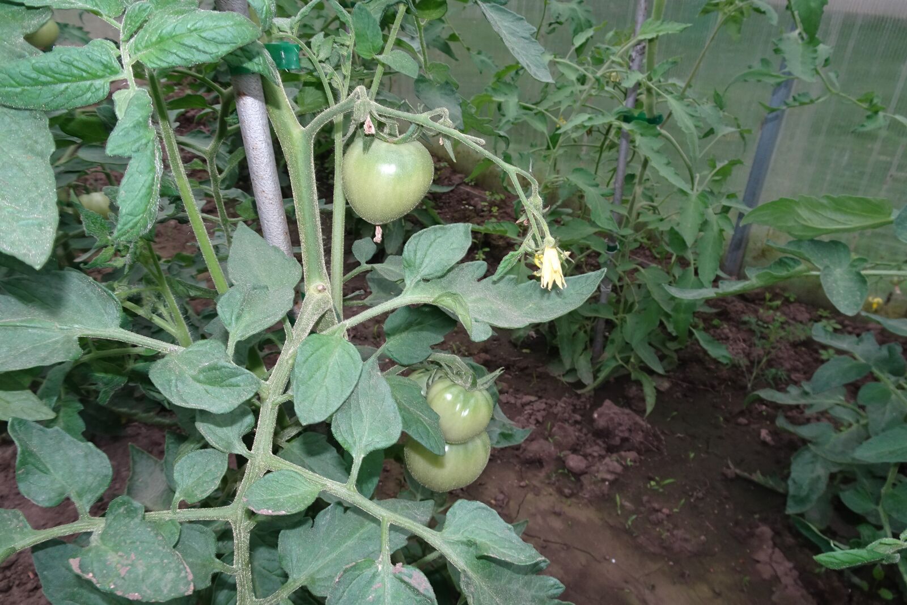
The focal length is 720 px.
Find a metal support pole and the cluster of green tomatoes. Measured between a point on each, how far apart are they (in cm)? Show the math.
Metal support pole: at (757, 176), depth ≈ 142.2 cm
Cluster of green tomatoes: at (456, 432), depth ≈ 52.3 cm
Gap across the image ≈ 69.2 cm
Depth gap = 142.2 − 52.3 = 89.9 cm
Distance = √(gap across the image² + depth gap²) = √(69.2² + 89.9²) = 113.4 cm
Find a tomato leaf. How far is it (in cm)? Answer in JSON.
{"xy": [342, 541], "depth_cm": 45.1}
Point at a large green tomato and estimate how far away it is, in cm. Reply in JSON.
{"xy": [385, 178], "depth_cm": 46.4}
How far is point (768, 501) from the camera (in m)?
1.001
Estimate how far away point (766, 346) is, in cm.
128.3
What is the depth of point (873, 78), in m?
1.242
